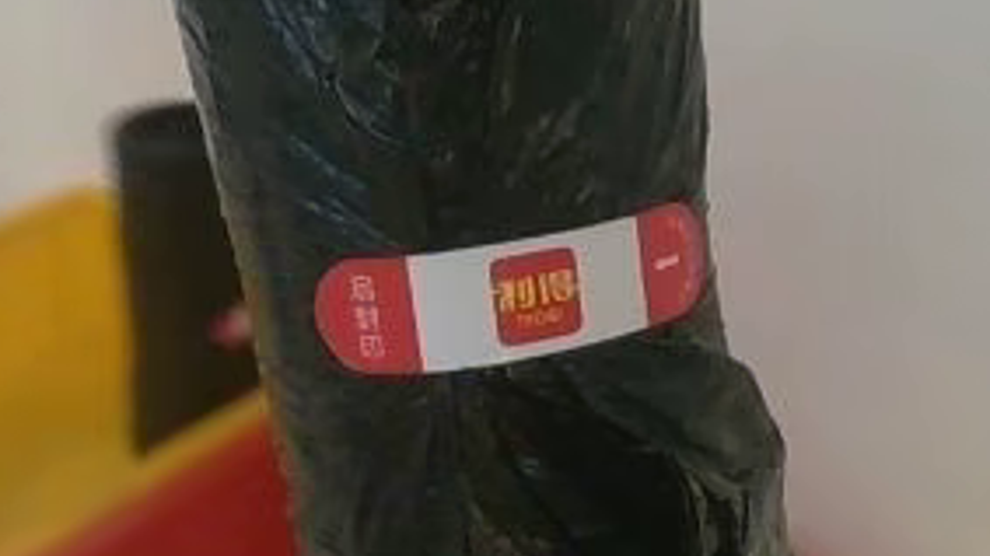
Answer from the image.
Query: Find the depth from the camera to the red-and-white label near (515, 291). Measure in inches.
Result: 4.5 in.
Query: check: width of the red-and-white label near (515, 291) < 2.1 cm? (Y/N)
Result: Y.
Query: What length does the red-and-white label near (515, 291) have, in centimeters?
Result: 3.5 cm.
